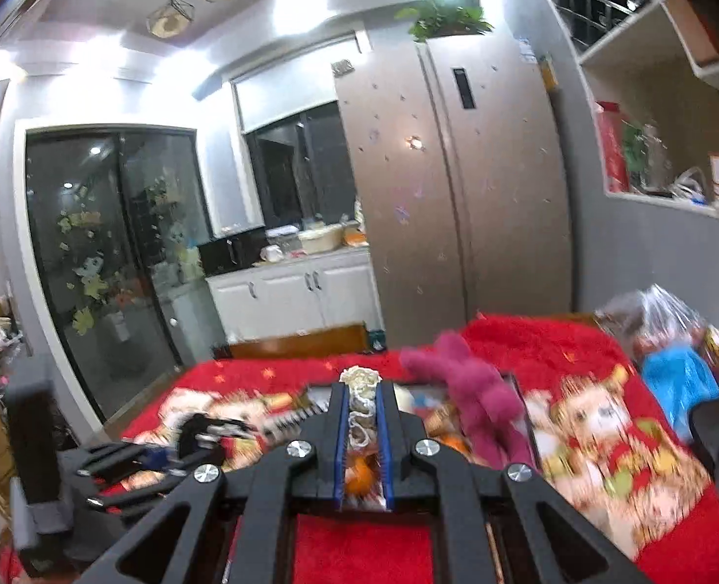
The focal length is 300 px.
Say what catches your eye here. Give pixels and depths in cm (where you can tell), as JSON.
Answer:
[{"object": "magenta plush", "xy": [469, 385], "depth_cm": 29.3}, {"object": "cream braided rope ring", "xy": [361, 405]}]

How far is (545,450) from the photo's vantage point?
0.264m

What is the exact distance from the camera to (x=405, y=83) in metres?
1.028

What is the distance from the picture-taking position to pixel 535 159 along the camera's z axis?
990 mm

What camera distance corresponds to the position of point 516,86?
902 millimetres

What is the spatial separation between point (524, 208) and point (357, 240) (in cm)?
106.1

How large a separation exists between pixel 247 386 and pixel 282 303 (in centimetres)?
146.9

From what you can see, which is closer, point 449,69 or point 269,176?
point 449,69

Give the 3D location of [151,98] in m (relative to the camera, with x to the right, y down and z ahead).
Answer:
(-1.581, -1.516, 1.526)

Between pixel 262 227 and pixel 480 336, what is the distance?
200.6cm

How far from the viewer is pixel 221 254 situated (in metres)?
2.003

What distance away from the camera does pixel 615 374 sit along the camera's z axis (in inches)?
12.22

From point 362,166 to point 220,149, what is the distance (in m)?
1.656

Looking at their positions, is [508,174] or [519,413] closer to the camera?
[519,413]

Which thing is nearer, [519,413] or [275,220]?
[519,413]

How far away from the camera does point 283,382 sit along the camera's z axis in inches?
21.67

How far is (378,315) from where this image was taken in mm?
1862

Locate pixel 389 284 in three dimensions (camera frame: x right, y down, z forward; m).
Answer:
(0.134, -0.033, 1.344)
